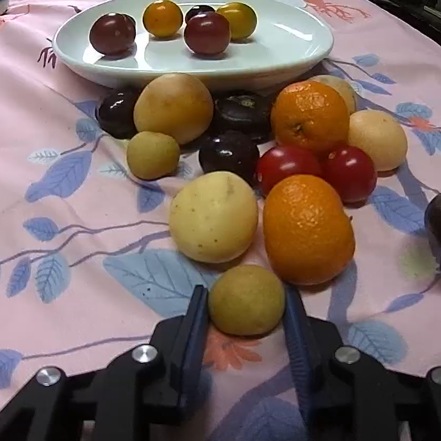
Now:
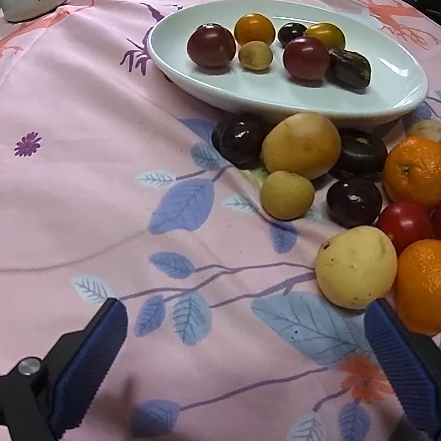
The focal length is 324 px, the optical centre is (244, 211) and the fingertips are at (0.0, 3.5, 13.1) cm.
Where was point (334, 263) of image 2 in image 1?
[178, 209]
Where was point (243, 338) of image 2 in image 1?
[95, 294]
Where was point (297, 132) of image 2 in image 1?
[158, 91]
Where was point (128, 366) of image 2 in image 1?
out of view
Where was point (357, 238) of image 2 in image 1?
[201, 182]
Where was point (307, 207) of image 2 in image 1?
[173, 165]
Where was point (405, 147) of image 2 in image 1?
[284, 96]
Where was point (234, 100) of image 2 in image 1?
[117, 75]
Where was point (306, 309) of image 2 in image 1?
[161, 267]
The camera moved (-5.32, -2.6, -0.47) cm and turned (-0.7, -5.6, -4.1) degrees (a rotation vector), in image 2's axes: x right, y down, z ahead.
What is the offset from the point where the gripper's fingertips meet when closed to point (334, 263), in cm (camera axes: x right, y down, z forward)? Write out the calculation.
Match in image 1: (178, 209)
Lens distortion: small
Corrected for the turn = (178, 209) rotated by (0.7, 5.6, 4.1) degrees = (211, 202)
Parallax in x = 211 - 334 = -123 px
Pixels from centre = 211 - 244 = -33 px
Depth = (focal length * move right - pixels from centre * move ahead) / parallax = (324 * (-5.32) - (-33) * (-0.47)) / (-123) = (-1723.68 - 15.51) / (-123) = -1739.19 / (-123) = 14.1 cm
Right of the camera: about 4.1 cm
Down from the camera: about 2.4 cm
Offset = (right, down, depth) - fingertips = (4.1, 2.4, 14.1) - (0.0, 3.5, 13.1) = (4.1, -1.1, 1.0) cm
Between the fingers? maybe
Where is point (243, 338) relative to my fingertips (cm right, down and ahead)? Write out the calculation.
Match in image 1: (95, 294)
Lens distortion: too large to triangulate
Depth: about 13.4 cm
Right of the camera: about 0.0 cm
Down from the camera: about 5.6 cm
Offset = (right, down, depth) - fingertips = (0.0, 5.6, 13.4) - (0.0, 3.5, 13.1) = (0.0, 2.1, 0.3) cm
Between the fingers? no
